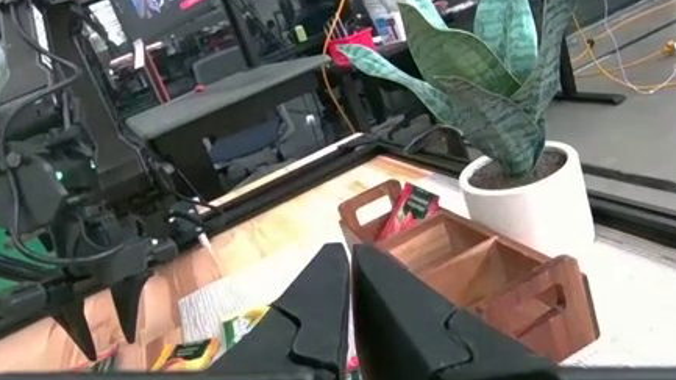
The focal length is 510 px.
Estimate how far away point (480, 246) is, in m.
0.371
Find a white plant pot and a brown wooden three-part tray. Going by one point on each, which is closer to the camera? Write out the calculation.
White plant pot: at (536, 213), depth ≈ 36.6 cm
Brown wooden three-part tray: at (522, 290), depth ≈ 29.0 cm
Compare the depths: 29.0 < 36.6
Answer: brown wooden three-part tray
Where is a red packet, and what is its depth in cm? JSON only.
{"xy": [417, 205], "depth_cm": 47.6}
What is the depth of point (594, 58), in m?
3.717
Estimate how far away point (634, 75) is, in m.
3.214
